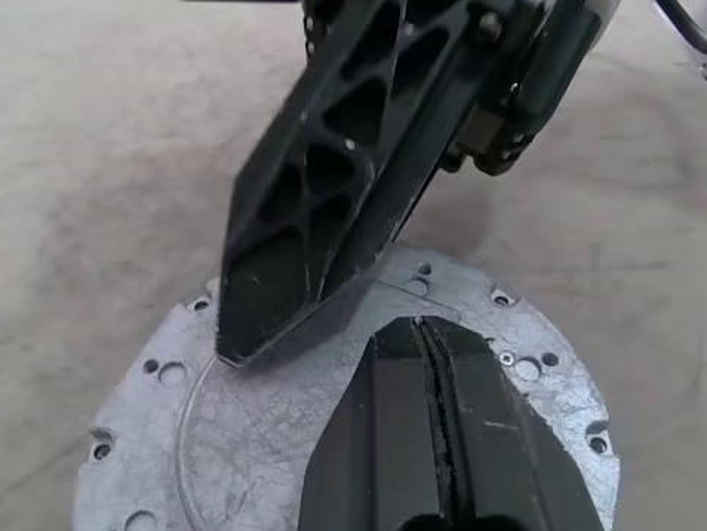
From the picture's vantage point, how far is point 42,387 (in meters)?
0.134

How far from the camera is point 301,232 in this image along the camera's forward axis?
95mm

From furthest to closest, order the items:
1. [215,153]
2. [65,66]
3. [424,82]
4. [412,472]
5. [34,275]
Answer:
1. [65,66]
2. [215,153]
3. [34,275]
4. [424,82]
5. [412,472]

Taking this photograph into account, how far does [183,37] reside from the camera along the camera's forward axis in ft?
0.764

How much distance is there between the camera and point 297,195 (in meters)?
0.095

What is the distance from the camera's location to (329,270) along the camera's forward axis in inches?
3.84

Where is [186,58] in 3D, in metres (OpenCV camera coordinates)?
(-0.063, -0.078, 0.224)

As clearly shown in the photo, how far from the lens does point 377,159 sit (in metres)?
0.091

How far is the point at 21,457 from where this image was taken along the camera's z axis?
0.124m

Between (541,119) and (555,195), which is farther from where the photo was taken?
(555,195)

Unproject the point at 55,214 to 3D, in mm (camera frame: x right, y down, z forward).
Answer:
(-88, -15, 173)

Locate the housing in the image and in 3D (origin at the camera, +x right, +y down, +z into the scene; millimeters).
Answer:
[260, 448], at (-15, 29, 92)

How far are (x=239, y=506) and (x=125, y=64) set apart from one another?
19.1 cm

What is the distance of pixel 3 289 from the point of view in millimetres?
154

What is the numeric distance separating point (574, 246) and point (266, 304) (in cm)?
9.5

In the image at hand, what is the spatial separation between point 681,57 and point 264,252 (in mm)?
187

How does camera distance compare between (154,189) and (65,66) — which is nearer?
(154,189)

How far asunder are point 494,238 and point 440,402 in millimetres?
91
